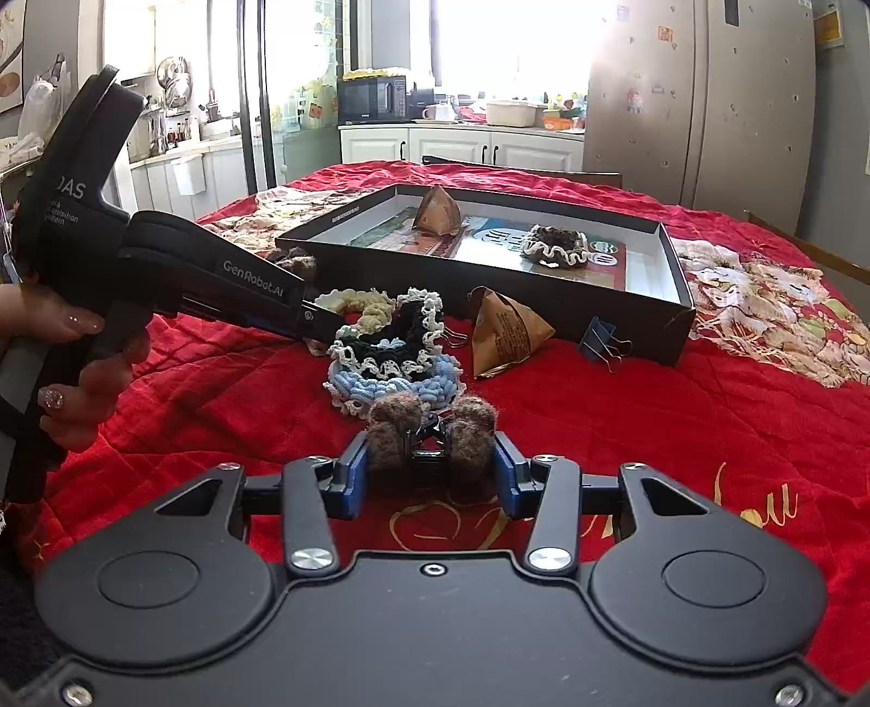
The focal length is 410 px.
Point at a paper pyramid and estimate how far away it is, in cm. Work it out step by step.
Location: (438, 212)
Edges: (419, 205), (461, 220)
Size in pixels = sqrt((461 - 419)**2 + (220 - 205)**2) = 45 px
True size ~ 4.5 cm
Distance from the camera = focal length * true size / size in pixels = 410 * 4.5 / 45 = 41.0 cm
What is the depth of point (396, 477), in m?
0.13
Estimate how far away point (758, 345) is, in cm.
24.4
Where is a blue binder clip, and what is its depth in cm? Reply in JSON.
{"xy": [601, 340], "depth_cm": 22.9}
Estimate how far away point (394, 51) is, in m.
2.01
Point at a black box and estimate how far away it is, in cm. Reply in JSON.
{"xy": [571, 313], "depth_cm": 24.0}
